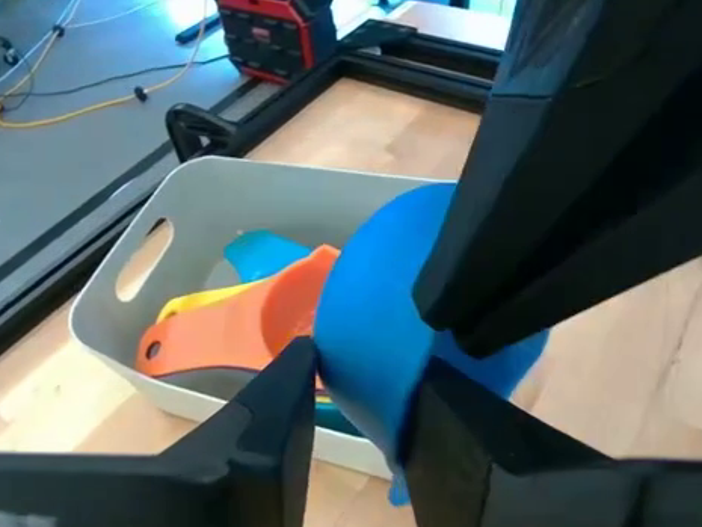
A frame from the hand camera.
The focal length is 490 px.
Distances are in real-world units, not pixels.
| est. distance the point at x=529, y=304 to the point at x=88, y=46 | 3.260 metres |
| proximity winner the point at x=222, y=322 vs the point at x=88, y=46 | the point at x=222, y=322 |
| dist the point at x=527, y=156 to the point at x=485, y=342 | 0.033 metres |
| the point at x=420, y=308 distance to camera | 0.089 metres |
